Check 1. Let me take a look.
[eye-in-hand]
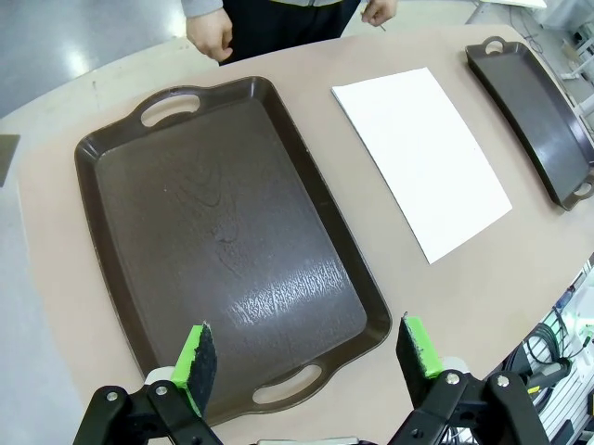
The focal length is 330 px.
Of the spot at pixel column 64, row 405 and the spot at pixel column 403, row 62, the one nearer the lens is the spot at pixel column 403, row 62.
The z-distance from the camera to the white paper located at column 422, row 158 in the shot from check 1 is 19.0 in.
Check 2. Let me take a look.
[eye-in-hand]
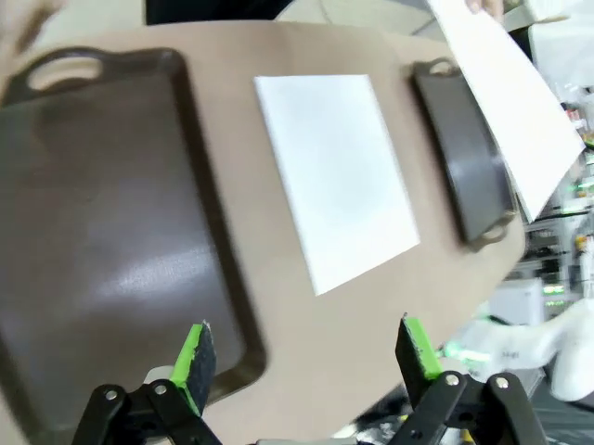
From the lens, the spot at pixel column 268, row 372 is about 14.7 in away.
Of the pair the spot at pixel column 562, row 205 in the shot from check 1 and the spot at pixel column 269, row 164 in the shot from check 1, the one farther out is the spot at pixel column 562, row 205 in the shot from check 1.
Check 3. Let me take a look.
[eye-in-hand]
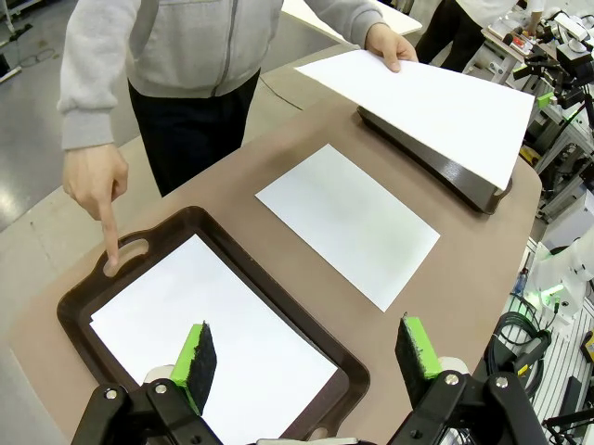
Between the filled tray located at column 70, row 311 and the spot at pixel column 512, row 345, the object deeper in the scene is the spot at pixel column 512, row 345.
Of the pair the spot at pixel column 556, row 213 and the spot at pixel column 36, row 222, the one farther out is the spot at pixel column 556, row 213.
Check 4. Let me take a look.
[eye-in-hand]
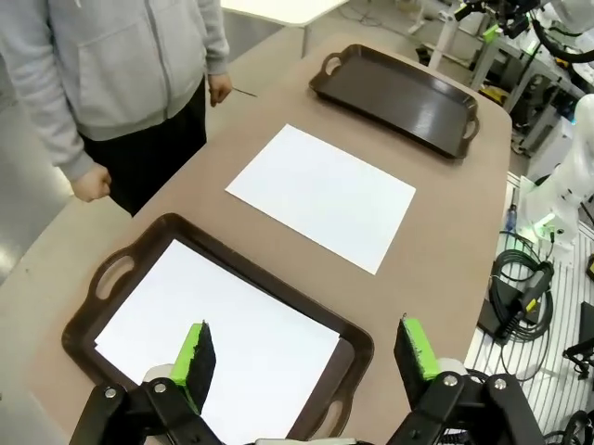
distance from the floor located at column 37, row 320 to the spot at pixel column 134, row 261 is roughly 47.5 in
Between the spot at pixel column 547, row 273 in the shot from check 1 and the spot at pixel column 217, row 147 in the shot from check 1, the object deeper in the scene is the spot at pixel column 547, row 273 in the shot from check 1.
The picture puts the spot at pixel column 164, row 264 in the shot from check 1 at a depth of 14.6 in.
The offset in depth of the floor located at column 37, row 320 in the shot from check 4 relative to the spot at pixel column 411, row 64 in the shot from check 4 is 13.0 in.
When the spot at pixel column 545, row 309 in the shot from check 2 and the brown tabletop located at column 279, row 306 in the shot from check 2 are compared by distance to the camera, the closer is the brown tabletop located at column 279, row 306 in the shot from check 2.
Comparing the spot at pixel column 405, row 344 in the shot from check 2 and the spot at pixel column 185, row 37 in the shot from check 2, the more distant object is the spot at pixel column 185, row 37 in the shot from check 2.
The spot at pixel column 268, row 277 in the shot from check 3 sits 19.2 in from the camera.
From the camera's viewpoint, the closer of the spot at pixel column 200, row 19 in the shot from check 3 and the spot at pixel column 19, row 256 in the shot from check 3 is the spot at pixel column 200, row 19 in the shot from check 3.
